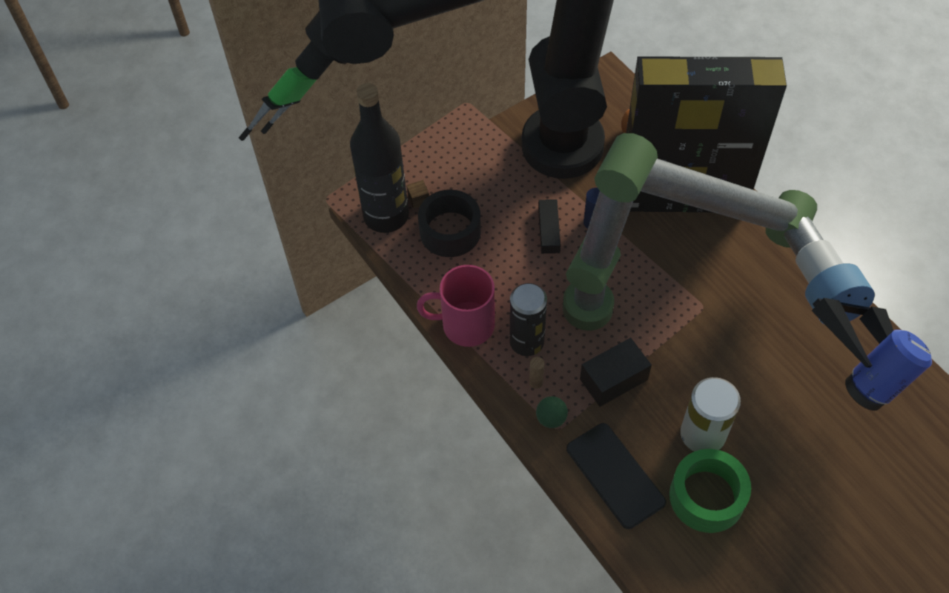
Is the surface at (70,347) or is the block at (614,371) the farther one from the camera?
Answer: The surface at (70,347).
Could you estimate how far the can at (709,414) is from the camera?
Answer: 1.52 m.
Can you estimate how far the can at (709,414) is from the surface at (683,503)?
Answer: 0.13 m.
